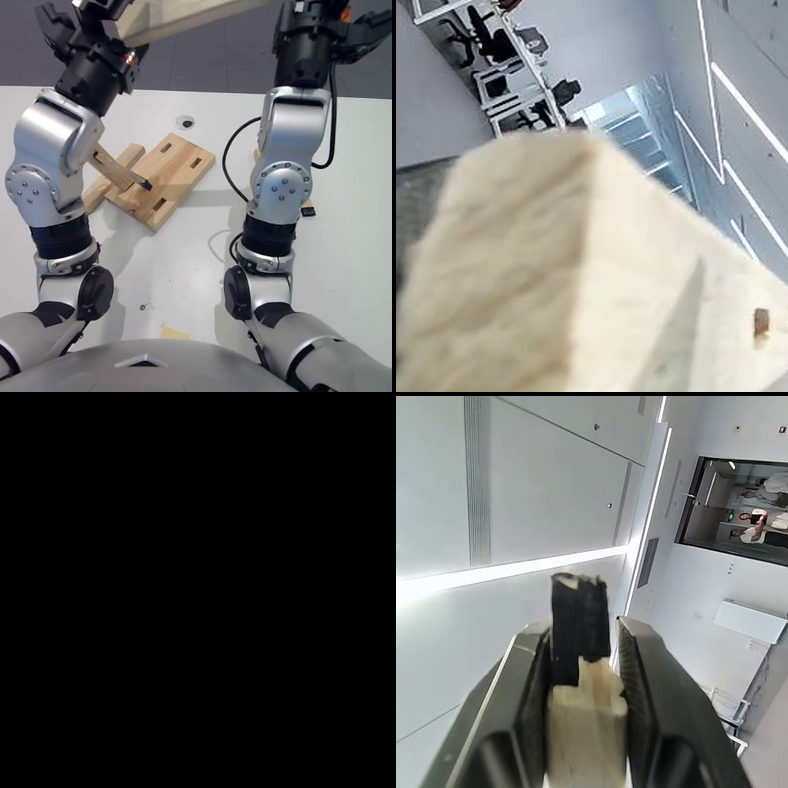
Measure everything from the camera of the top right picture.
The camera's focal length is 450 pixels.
The picture puts pixel (669, 323) at a depth of 9 centimeters.
From the viewpoint of this photo, the beam located at (550, 291) is 7 centimeters away.
The z-distance from the camera to pixel (555, 157) is 8 centimeters.
Looking through the camera, pixel (669, 358) is about 9 centimeters away.
As far as I can tell, pixel (508, 333) is 7 centimeters from the camera.
The camera depth at pixel (672, 332) is 9 centimeters.
The estimated distance from the beam located at (550, 291) to pixel (669, 358) is 3 centimeters.
The distance between the lens and pixel (627, 244) is 8 centimeters.
